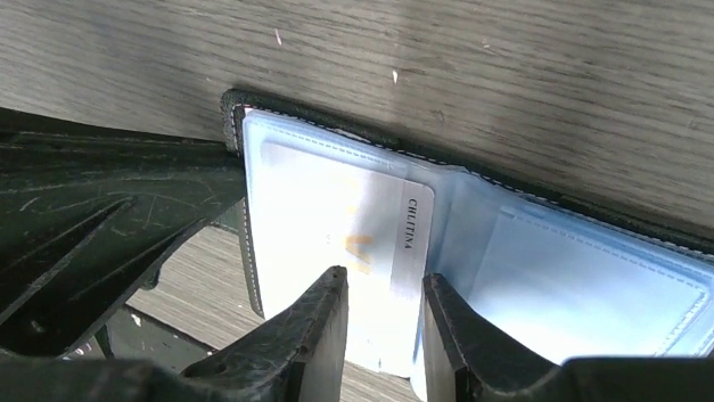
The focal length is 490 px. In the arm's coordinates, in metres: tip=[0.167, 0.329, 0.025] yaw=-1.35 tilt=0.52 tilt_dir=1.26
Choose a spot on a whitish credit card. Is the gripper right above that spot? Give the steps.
Whitish credit card: at (339, 208)
Where the gripper would land: (393, 269)
Error right in the picture ≈ -0.017 m
Error up in the picture ≈ 0.018 m
Picture right, in the arm's axes = (cos(yaw), sin(yaw)) = (cos(-1.35), sin(-1.35)) = (0.219, -0.976)
Picture up, in the arm's axes = (-sin(yaw), cos(yaw)) = (0.976, 0.219)
Move = error right × picture right + error up × picture up = -0.017 × (0.219, -0.976) + 0.018 × (0.976, 0.219) = (0.014, 0.021) m
Target = tip + move = (0.167, 0.329) + (0.014, 0.021) = (0.181, 0.350) m
Length of the move = √(0.014² + 0.021²) = 0.025 m
Lined up (within 0.02 m)? 0.025 ≥ 0.02, so no
